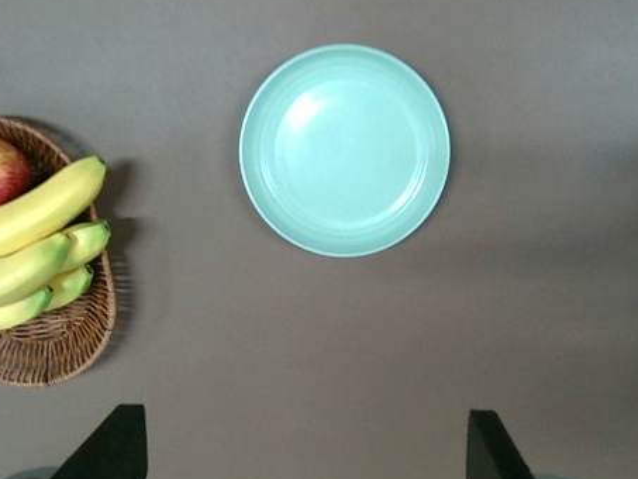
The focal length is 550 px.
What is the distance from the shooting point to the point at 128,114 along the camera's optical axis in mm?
539

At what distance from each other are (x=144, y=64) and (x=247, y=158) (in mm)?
135

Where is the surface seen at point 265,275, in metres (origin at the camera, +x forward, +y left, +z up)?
(0.570, 0.055, -0.037)

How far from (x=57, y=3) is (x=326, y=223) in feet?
1.08

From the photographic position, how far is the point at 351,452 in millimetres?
613

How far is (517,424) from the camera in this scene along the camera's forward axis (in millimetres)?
593

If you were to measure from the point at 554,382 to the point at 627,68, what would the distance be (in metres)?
0.33

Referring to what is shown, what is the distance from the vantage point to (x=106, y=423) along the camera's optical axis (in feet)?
0.45

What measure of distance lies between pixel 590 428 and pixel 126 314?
522mm

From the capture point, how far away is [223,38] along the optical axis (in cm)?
51.7

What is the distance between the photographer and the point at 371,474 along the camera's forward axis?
618mm

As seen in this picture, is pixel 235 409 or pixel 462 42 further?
pixel 235 409

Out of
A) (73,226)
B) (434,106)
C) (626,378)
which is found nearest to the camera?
(434,106)

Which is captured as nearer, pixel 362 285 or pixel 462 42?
pixel 462 42

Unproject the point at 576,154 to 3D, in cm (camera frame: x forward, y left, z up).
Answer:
(52.2, -25.3, 8.4)

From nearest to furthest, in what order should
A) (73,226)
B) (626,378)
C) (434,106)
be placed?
(434,106)
(73,226)
(626,378)

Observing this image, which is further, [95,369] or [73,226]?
[95,369]

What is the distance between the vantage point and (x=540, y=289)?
556mm

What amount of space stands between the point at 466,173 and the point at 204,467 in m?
0.44

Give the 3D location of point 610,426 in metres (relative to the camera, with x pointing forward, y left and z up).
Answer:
(0.588, -0.322, -0.206)

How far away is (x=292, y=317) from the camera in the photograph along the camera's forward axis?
1.900 feet

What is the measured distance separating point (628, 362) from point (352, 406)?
0.987ft

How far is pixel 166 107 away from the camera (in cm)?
53.6
